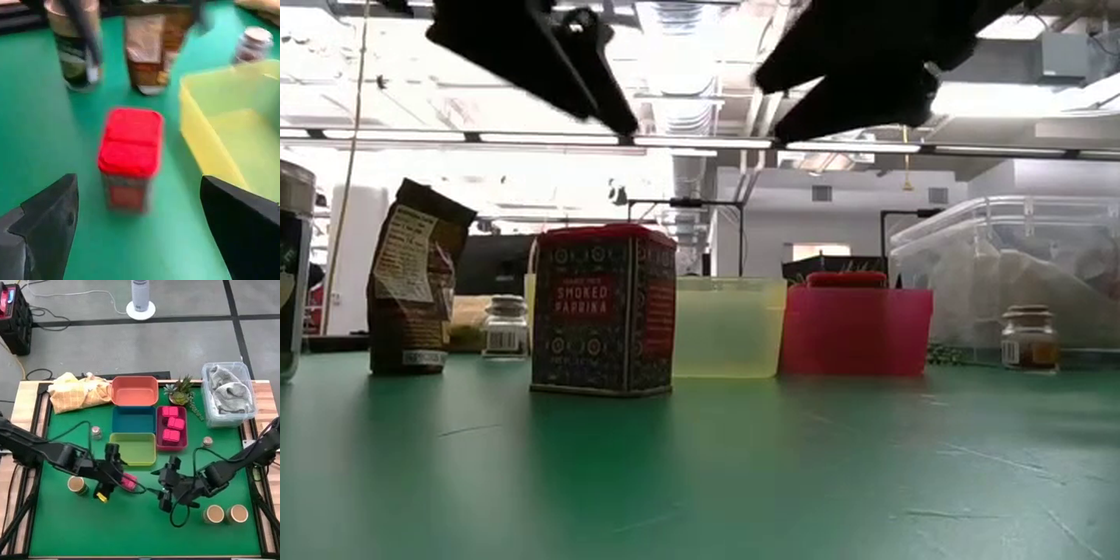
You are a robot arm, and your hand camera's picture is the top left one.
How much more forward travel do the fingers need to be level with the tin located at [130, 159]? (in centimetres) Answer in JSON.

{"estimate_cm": 7}

